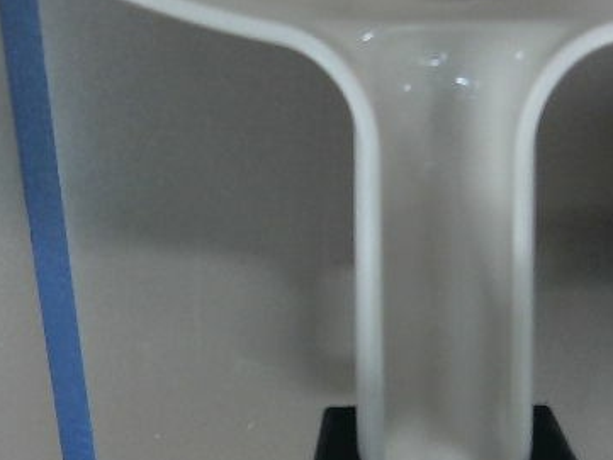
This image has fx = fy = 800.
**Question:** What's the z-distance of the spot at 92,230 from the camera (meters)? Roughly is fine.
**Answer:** 0.22 m

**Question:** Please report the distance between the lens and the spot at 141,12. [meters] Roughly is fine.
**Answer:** 0.20 m

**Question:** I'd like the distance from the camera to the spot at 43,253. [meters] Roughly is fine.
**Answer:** 0.22 m

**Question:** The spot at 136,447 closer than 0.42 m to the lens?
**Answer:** yes

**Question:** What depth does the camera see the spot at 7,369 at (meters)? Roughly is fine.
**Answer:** 0.23 m

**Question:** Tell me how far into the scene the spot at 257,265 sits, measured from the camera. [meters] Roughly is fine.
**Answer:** 0.22 m

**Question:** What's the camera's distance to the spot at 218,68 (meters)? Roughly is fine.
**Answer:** 0.20 m

